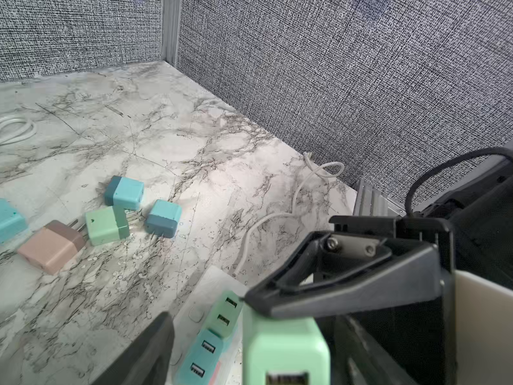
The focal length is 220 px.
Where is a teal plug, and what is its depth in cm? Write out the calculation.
Pixel: (196, 370)
Opposite edges: (186, 355), (214, 371)
Size in pixels = √((214 - 186)² + (371 - 355)²) = 32 px
Physical size ≈ 2.7 cm
Distance from the camera = focal length · physical size / size in pixels = 220 · 2.7 / 32 = 18.6 cm
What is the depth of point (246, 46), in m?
0.622
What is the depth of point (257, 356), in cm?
6.3
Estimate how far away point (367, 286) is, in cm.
8.3
